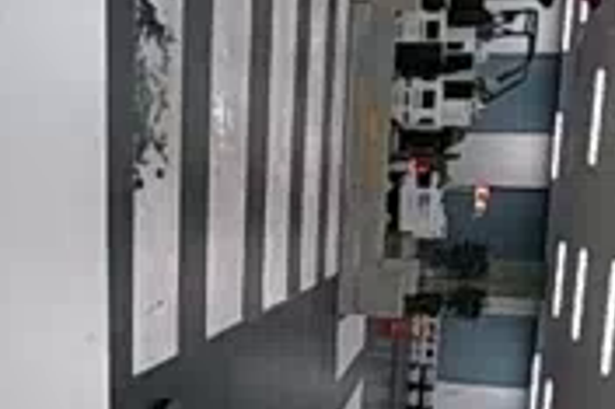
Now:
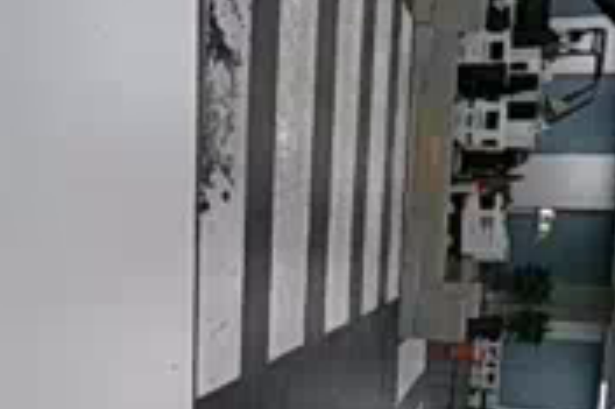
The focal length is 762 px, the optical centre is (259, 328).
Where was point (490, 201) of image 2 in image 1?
[427, 179]
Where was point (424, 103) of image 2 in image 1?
[362, 81]
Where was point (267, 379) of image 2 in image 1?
[207, 356]
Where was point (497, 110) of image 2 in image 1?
[434, 89]
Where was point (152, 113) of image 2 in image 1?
[61, 94]
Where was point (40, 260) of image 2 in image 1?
out of view
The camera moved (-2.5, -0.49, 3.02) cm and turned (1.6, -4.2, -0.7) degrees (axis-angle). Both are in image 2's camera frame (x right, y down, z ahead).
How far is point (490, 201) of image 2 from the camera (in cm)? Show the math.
In image 1: (427, 179)
Lens distortion: small
With the camera's turn undone = (427, 179) rotated by (-1.6, 4.2, 0.7) degrees = (487, 201)
Shift in x = 487 - 490 = -3 px, too small to triangulate
Depth by eye ~ 897.5 cm
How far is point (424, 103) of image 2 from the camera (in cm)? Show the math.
In image 1: (362, 81)
Lens distortion: small
With the camera's turn undone = (362, 81) rotated by (-1.6, 4.2, 0.7) degrees = (421, 103)
Shift in x = 421 - 424 = -3 px, too small to triangulate
Depth by eye ~ 677.0 cm
